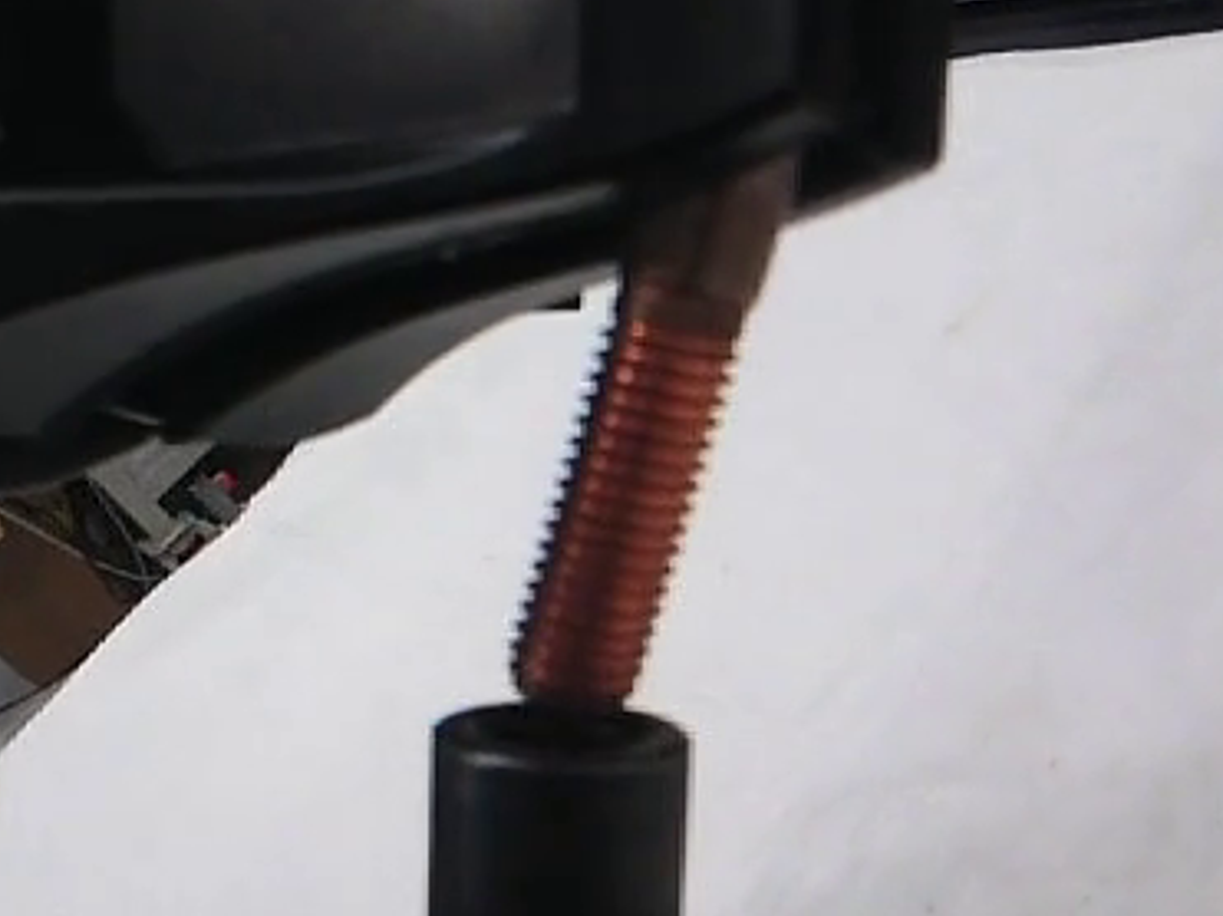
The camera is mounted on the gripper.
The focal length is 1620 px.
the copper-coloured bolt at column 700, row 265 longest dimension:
3.6 cm
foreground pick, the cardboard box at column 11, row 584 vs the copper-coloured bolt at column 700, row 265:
The copper-coloured bolt
